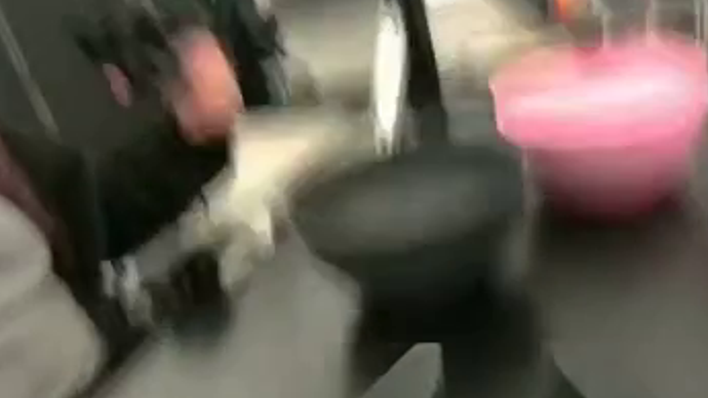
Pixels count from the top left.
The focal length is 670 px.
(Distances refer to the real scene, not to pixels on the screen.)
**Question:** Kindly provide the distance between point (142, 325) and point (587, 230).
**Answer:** approximately 12.4 inches

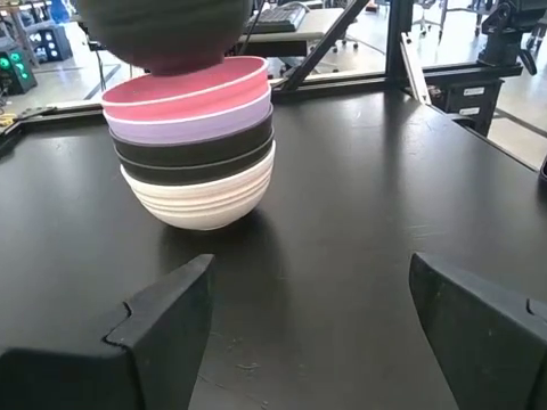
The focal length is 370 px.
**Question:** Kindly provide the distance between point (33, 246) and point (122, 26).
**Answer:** approximately 9.8 inches

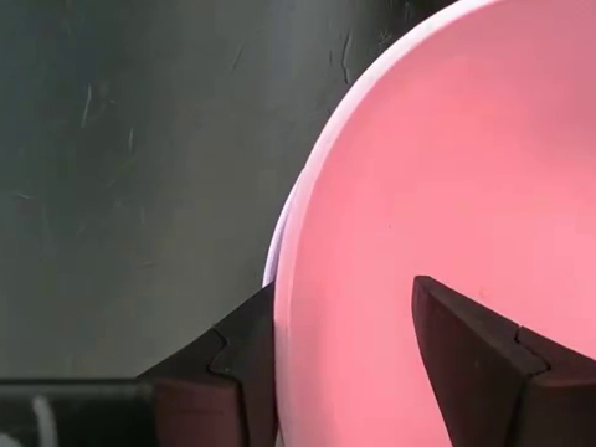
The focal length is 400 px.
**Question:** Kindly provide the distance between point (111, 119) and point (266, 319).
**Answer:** approximately 8.2 inches

